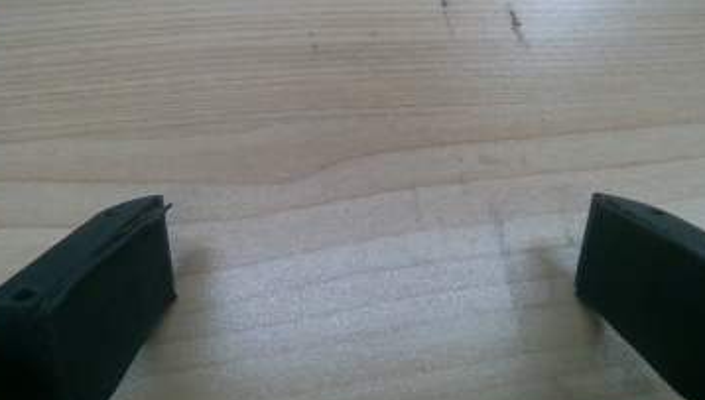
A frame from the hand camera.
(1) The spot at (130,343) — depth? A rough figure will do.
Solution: 7 centimetres
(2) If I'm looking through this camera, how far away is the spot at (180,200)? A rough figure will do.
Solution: 11 centimetres
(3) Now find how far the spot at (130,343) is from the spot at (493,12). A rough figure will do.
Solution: 13 centimetres
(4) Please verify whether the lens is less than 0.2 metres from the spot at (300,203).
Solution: yes
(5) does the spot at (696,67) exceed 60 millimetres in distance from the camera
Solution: yes
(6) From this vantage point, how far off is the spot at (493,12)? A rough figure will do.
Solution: 14 centimetres
